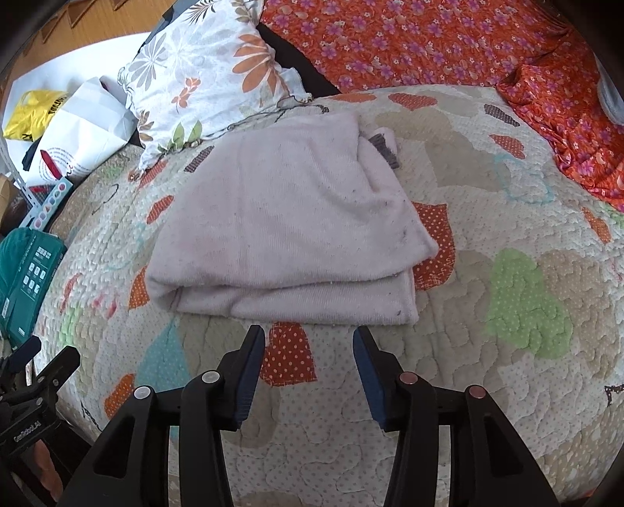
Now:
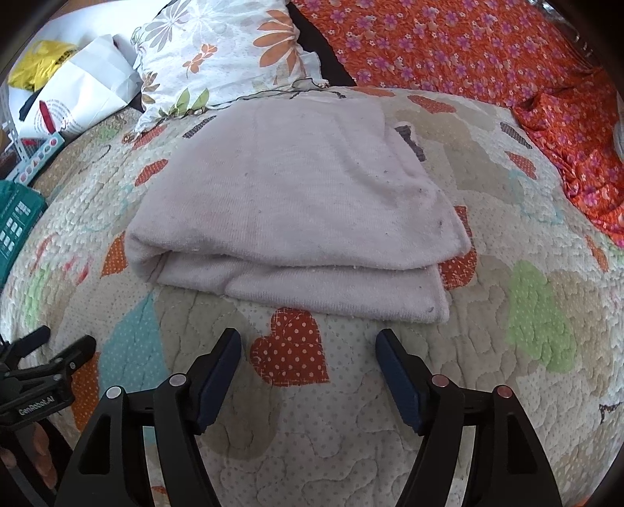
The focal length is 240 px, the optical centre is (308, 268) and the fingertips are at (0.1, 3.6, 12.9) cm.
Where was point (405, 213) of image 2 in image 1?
[374, 227]
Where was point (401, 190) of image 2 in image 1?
[368, 206]
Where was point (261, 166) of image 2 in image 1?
[247, 203]
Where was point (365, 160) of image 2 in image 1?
[335, 183]
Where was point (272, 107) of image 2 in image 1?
[253, 143]
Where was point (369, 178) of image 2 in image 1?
[340, 200]
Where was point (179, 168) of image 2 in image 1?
[181, 214]
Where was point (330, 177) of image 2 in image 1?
[305, 204]
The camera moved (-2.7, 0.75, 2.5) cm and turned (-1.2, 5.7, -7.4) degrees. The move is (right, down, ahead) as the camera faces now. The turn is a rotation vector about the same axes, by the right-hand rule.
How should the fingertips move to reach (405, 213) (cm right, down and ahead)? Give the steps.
Match in image 1: (374, 227)
Lens distortion: too large to triangulate
Estimated depth ≈ 13.5 cm
Right of the camera ≈ 5.9 cm
Down from the camera ≈ -3.3 cm
From the fingertips = (right, down, depth) - fingertips = (5.9, -3.3, 13.5) - (0.1, 3.6, 12.9) = (5.8, -6.9, 0.6) cm
Would the fingertips close on that exact spot? no
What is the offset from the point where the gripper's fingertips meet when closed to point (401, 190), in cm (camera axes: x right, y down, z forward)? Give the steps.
Match in image 1: (368, 206)
Lens distortion: too large to triangulate
Estimated depth ≈ 13.6 cm
Right of the camera ≈ 5.8 cm
Down from the camera ≈ -4.8 cm
From the fingertips = (right, down, depth) - fingertips = (5.8, -4.8, 13.6) - (0.1, 3.6, 12.9) = (5.7, -8.4, 0.7) cm
Would the fingertips close on that exact spot? no
